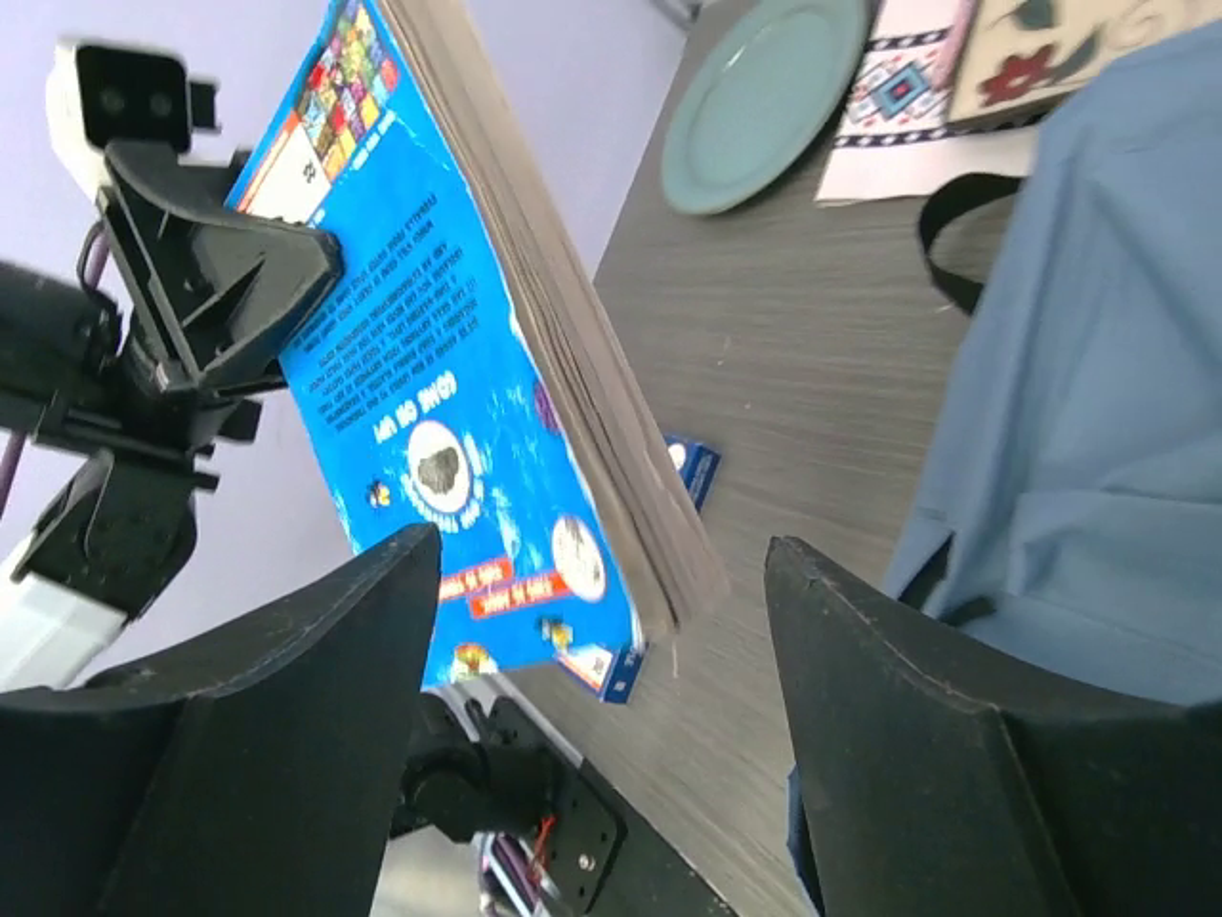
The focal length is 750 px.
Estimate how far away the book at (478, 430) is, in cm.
22.4
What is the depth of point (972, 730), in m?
0.07
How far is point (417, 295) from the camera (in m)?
0.22
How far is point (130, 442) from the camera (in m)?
0.35
